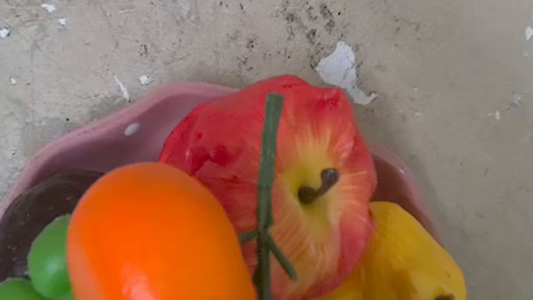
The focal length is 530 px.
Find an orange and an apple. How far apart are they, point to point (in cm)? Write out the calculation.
Orange: pixel (163, 290), depth ≈ 8.9 cm
Apple: pixel (326, 171), depth ≈ 15.3 cm
Difference in the image plane ≈ 3.7 cm
Depth difference = 15.3 - 8.9 = 6.4 cm
Straight-line distance = √(difference in the image plane² + depth difference²) = √(3.7² + 6.4²) = 7.4 cm
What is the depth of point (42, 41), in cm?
21.1
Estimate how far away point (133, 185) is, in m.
0.098
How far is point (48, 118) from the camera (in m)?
0.207
